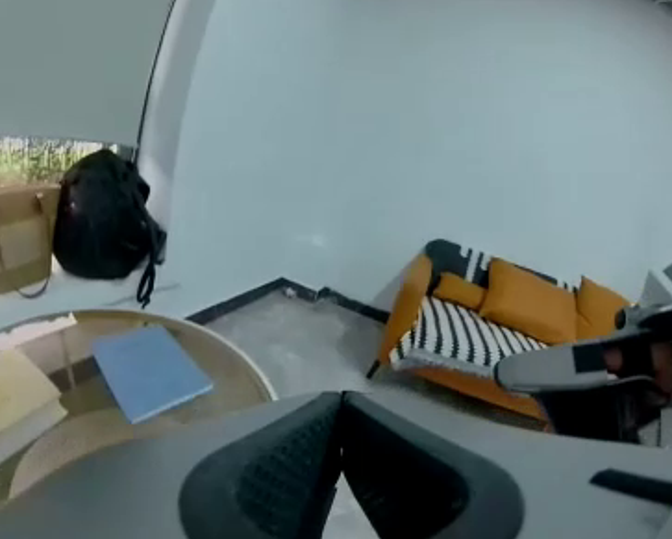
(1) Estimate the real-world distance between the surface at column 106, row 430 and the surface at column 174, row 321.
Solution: Approx. 318 mm.
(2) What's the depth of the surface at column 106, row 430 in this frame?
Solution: Approx. 309 mm.
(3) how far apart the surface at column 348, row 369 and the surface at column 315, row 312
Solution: Approx. 581 mm.
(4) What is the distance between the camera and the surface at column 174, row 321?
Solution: Approx. 602 mm.
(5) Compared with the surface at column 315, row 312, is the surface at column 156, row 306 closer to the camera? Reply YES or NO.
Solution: YES.
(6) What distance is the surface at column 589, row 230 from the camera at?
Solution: Approx. 1354 mm.
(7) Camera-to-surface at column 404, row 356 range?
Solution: Approx. 1132 mm.
